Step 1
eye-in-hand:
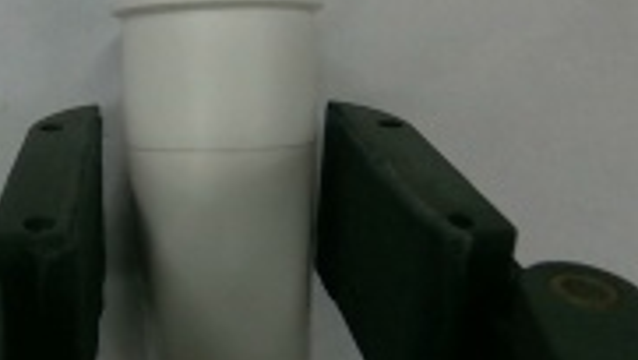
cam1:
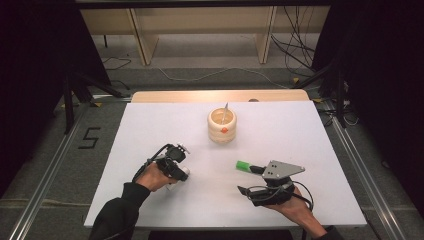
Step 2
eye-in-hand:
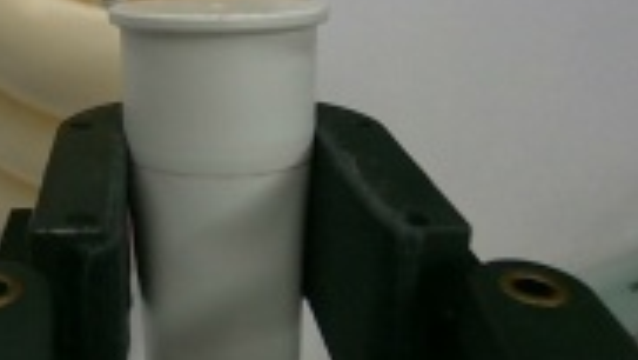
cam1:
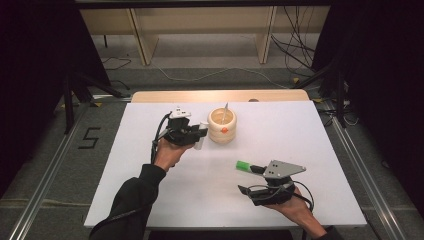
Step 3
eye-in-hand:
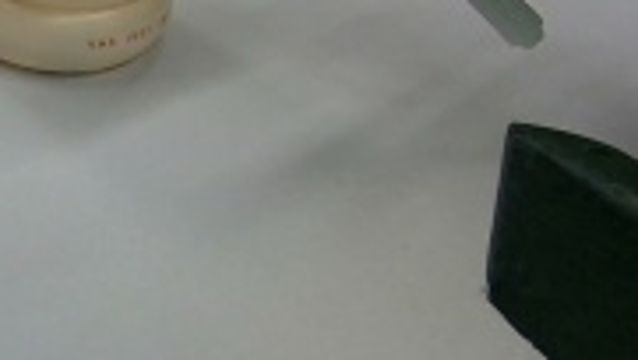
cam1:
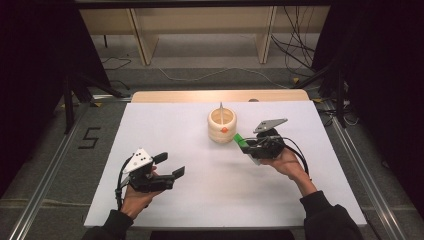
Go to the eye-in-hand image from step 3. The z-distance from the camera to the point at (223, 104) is 33 cm.
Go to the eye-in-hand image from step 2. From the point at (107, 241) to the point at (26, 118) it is 13 cm.
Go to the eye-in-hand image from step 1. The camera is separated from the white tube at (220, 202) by 9 cm.
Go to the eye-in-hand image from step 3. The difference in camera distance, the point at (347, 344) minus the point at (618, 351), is 16 cm.
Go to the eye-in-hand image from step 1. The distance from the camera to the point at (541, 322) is 7 cm.
